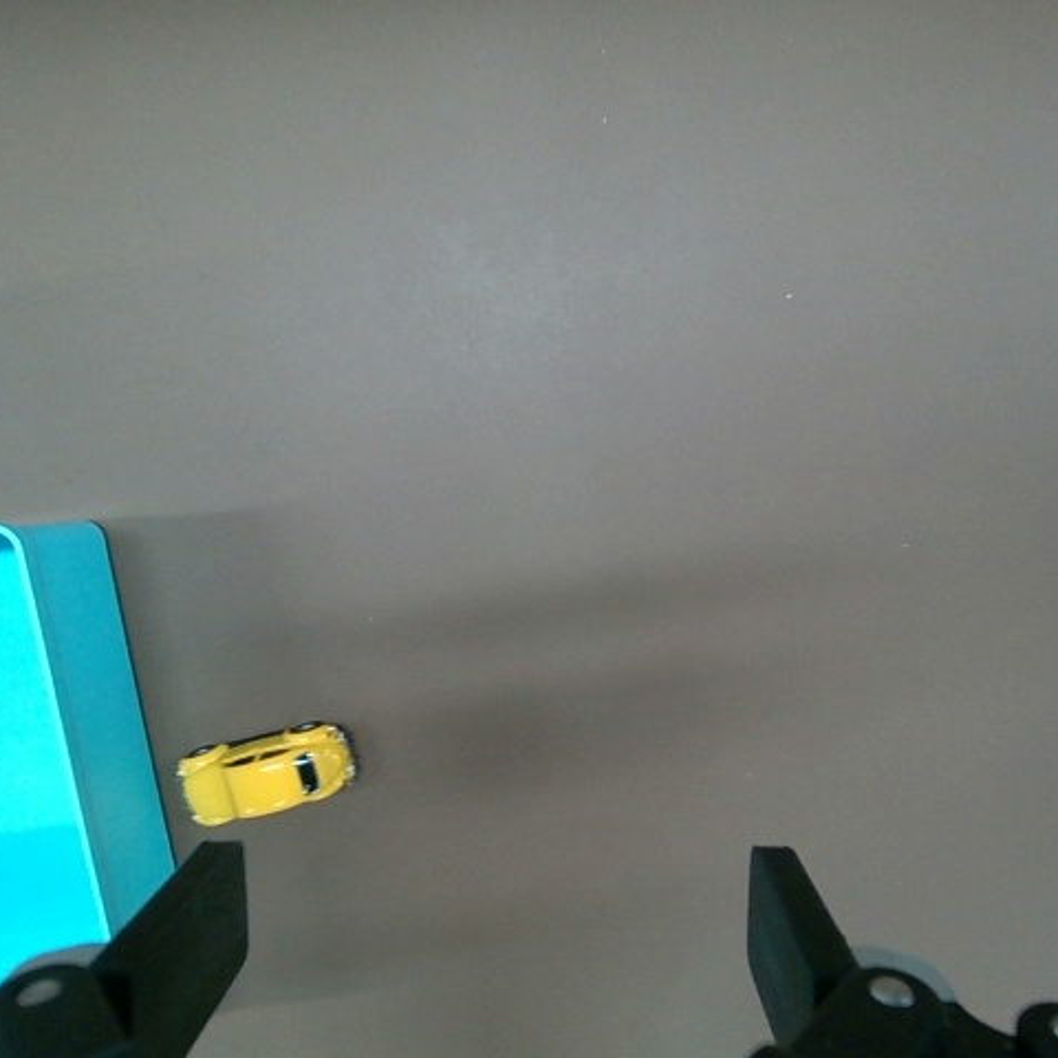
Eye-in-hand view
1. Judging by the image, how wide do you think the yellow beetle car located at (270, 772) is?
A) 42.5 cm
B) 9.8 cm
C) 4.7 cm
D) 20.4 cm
C)
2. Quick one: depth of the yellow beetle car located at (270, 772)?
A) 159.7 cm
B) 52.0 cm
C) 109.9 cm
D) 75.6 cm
B)
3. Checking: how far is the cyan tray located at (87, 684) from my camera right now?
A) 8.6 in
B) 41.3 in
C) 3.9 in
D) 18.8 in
D)
